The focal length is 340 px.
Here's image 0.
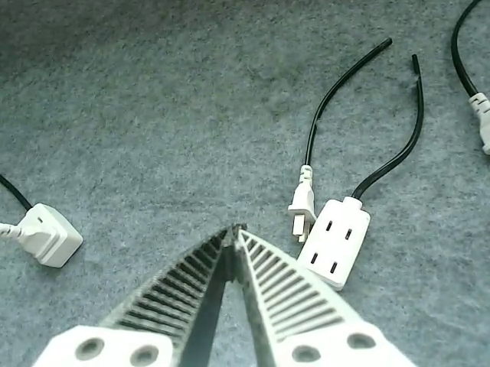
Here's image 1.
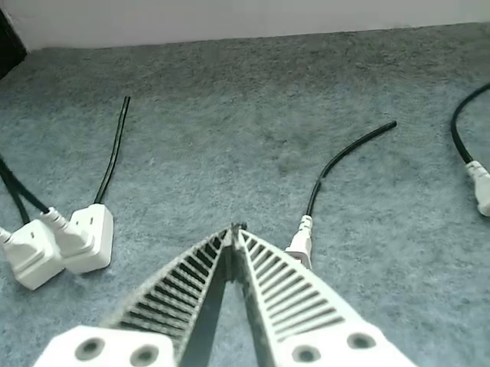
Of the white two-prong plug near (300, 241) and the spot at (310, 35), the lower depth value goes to the white two-prong plug near (300, 241).
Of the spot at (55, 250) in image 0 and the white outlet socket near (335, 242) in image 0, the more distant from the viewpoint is the spot at (55, 250) in image 0.
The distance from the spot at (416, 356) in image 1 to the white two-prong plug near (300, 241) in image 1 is 8.6 centimeters.
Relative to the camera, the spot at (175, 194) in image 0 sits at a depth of 26.6 centimeters.
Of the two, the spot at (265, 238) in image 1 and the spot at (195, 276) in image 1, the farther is the spot at (265, 238) in image 1.
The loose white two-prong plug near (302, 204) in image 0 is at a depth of 21.5 centimeters.
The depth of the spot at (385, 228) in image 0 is 21.6 centimeters.
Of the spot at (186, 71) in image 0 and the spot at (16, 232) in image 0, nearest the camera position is the spot at (16, 232) in image 0.
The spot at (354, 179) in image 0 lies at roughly 23.4 centimeters from the camera.
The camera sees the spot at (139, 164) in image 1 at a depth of 32.3 centimeters.
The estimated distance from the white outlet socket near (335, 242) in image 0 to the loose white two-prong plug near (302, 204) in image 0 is 3.0 centimeters.
